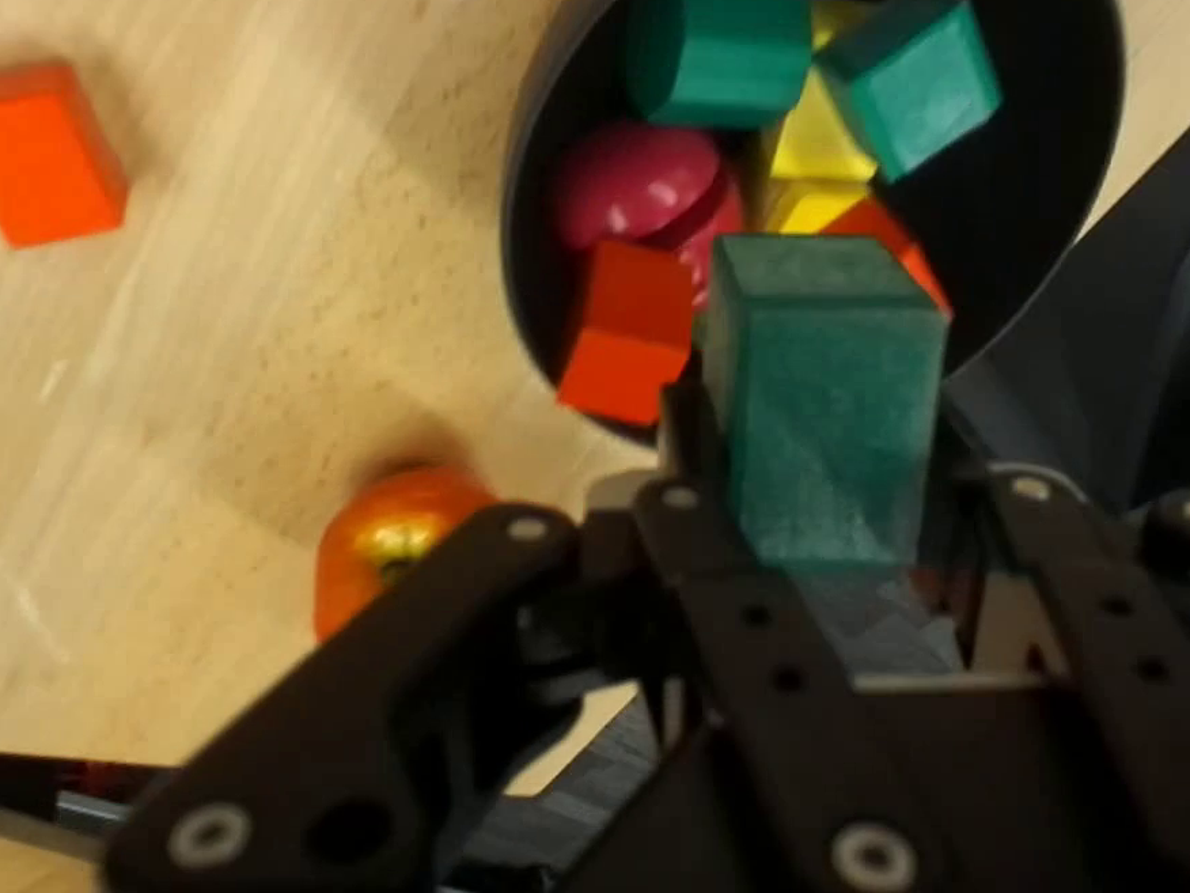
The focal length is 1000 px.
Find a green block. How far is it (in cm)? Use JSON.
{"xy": [830, 383], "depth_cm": 14.0}
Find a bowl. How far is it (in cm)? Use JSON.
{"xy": [1041, 205], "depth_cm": 29.1}
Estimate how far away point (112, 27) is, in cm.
24.7
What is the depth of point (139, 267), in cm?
28.7
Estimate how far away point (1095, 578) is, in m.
0.10
